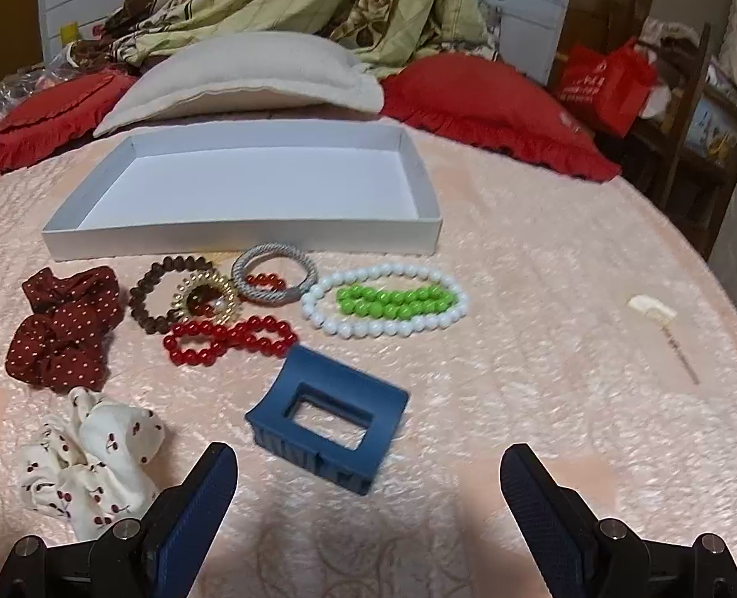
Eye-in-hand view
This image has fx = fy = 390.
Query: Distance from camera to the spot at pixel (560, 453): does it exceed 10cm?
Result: Yep.
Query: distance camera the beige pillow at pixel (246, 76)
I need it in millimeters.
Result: I'd estimate 450mm.
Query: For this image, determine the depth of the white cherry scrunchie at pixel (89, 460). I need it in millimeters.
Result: The white cherry scrunchie at pixel (89, 460) sits about 124mm away.
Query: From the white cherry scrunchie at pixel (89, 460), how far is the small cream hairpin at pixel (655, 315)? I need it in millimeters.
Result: It's about 426mm.
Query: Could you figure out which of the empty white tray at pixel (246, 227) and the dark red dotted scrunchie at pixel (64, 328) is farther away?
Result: The empty white tray is further away.
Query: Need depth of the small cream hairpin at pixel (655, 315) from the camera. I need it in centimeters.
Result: Depth: 29.0cm.
